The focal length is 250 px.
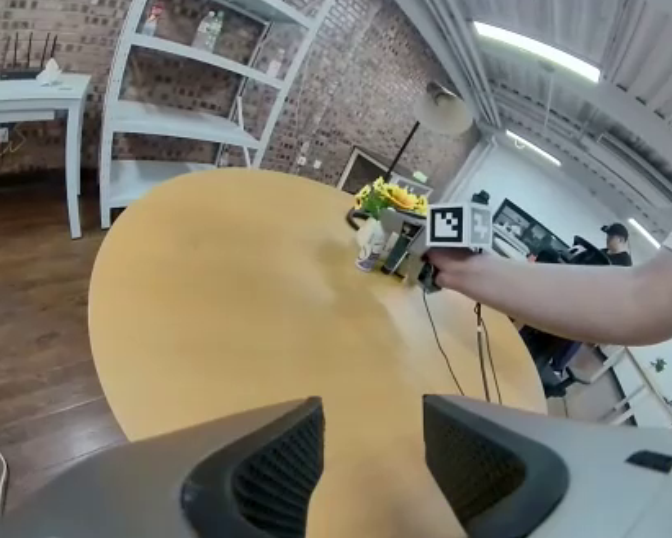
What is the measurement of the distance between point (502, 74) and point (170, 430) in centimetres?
514.7

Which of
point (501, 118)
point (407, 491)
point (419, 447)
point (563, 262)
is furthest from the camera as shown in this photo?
point (501, 118)

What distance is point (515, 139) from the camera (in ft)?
13.123

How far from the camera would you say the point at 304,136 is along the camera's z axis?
2.477 m

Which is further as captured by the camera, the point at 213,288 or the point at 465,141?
the point at 465,141

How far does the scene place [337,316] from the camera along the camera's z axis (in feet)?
1.241

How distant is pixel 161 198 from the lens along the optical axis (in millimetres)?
411

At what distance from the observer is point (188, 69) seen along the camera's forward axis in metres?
1.392

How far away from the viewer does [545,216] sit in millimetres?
4162

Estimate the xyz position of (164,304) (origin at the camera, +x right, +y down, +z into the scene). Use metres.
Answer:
(-0.203, 0.042, 0.264)

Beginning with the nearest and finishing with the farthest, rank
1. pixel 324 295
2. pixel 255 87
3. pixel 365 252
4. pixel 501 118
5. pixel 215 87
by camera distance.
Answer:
pixel 324 295
pixel 365 252
pixel 215 87
pixel 255 87
pixel 501 118

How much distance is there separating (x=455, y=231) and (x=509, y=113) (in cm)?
570.9

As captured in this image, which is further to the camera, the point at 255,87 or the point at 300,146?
the point at 300,146

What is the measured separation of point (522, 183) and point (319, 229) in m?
5.970

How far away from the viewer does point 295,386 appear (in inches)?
10.24

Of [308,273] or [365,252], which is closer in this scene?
[308,273]

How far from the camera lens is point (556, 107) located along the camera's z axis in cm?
254.9

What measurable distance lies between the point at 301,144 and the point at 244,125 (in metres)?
0.697

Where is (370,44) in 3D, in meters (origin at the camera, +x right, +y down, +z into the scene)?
(0.294, -2.387, 2.066)

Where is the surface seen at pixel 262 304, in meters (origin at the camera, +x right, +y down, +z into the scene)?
(-0.101, 0.049, 0.334)

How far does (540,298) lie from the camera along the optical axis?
0.267 m

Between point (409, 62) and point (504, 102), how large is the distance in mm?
2361

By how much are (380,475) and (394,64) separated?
3551 millimetres
